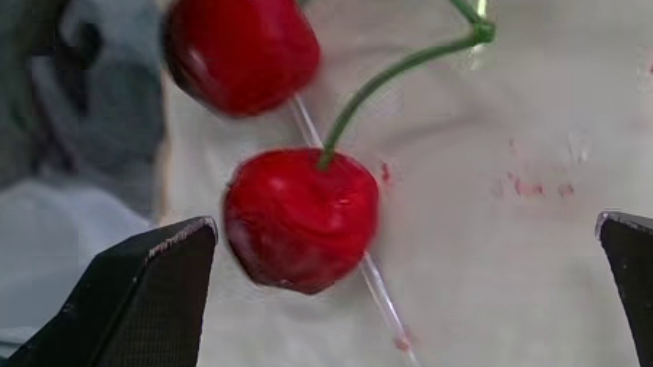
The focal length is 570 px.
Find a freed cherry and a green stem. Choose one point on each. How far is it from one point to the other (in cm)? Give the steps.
Freed cherry: pixel (243, 51), depth ≈ 10.9 cm
Green stem: pixel (482, 32), depth ≈ 11.9 cm
Gap in the image plane ≈ 4.8 cm
Depth gap = 11.9 − 10.9 = 1.0 cm
Total distance = √(gap in the image plane² + depth gap²) = √(4.8² + 1.0²) = 4.9 cm
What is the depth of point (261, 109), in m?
0.119
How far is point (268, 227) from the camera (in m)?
0.107
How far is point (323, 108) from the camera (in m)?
0.126
